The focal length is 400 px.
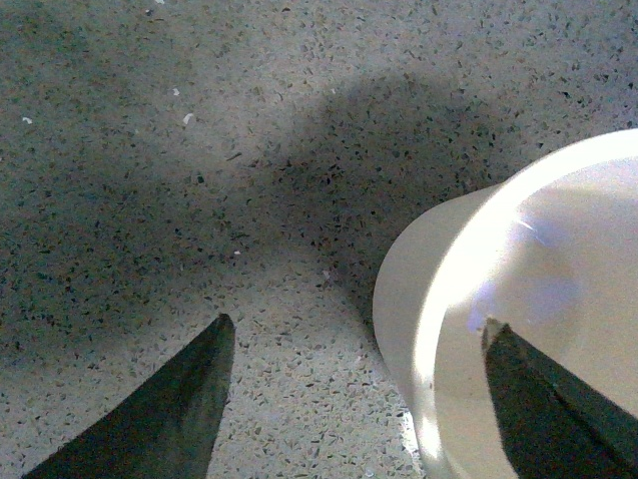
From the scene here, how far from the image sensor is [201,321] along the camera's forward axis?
0.516 feet

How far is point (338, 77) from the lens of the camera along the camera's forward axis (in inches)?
6.23

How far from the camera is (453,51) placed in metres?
0.160

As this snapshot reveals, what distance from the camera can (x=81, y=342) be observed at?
0.505ft

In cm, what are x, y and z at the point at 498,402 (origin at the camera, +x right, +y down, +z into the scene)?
(4.1, 3.7, 9.1)

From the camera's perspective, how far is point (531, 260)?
0.161 m

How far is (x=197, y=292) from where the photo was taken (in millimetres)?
157

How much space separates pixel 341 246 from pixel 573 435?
10.3 cm

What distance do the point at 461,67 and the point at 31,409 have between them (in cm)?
21.6

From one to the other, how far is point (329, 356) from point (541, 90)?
13.8cm

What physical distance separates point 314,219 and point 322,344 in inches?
1.95

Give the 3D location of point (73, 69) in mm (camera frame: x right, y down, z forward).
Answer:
(-97, -67, 157)

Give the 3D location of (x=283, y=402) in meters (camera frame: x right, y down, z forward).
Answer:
(-0.014, 0.065, 0.159)

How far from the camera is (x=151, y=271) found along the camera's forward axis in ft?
0.511

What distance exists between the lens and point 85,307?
155 mm

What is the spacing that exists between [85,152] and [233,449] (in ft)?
0.429

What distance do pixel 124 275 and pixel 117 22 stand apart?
100 mm

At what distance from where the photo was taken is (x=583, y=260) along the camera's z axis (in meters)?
0.150
